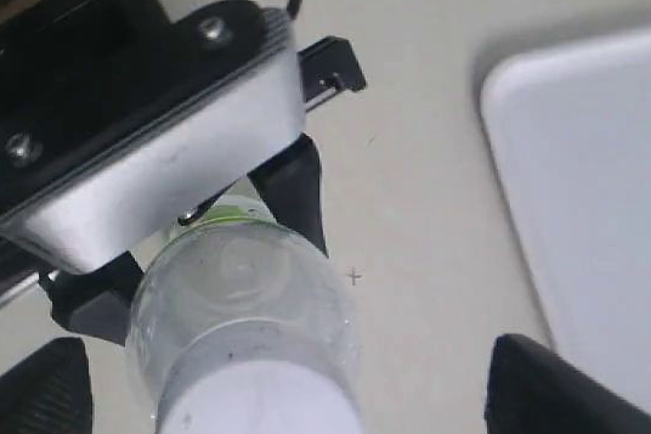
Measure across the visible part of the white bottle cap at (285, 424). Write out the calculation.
Actual span ≈ 3.8 cm
Edge pixels: (157, 424), (361, 424)
Span in pixels = 361 - 157 = 204 px
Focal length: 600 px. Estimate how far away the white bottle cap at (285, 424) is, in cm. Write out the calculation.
Depth = focal length × actual span / span in pixels = 600 × 3.8 / 204 = 11.2 cm
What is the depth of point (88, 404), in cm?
11.8
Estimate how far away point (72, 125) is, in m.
0.124
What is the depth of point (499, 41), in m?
0.371
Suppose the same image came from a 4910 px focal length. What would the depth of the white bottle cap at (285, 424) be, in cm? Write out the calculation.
Depth = focal length × actual span / span in pixels = 4910 × 3.8 / 204 = 91.5 cm
